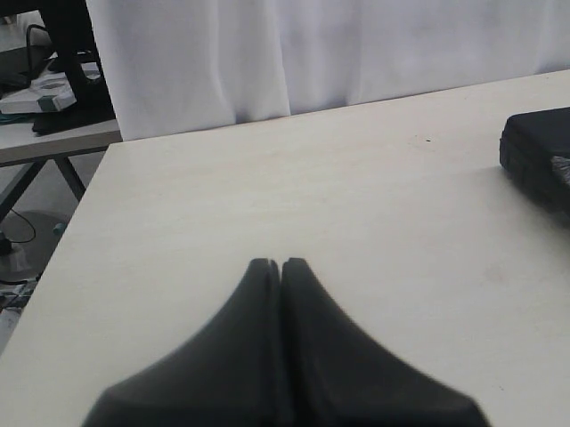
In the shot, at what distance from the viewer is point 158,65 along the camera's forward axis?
62.5 cm

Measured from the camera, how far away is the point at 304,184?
0.52m

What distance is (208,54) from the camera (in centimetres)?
62.1

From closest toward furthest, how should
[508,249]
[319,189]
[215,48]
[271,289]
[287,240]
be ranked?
[271,289], [508,249], [287,240], [319,189], [215,48]

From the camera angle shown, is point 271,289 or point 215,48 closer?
point 271,289

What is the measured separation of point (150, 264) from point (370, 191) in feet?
0.80

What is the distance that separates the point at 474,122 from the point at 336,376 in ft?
1.93

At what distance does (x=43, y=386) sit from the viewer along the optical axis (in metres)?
0.33

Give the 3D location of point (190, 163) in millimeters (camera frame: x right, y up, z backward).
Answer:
(-129, 42, -604)

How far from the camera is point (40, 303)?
406 mm

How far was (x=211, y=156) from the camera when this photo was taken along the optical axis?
24.15 inches

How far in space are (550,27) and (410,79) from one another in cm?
21.7

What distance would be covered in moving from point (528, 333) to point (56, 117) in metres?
0.77

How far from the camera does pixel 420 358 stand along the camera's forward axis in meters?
0.30

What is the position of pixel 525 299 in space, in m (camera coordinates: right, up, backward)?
(0.182, -0.080, -0.334)

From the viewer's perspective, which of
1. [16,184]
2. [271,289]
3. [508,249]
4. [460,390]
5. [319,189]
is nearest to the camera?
[271,289]

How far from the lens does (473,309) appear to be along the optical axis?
1.093 feet

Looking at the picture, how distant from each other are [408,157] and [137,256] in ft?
1.08

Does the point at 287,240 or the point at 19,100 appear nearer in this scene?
the point at 287,240

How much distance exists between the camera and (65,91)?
0.80 m

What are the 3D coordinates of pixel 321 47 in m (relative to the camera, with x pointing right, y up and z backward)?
(0.054, 0.213, -0.640)

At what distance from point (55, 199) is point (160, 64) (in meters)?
1.49

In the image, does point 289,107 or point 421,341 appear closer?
point 421,341
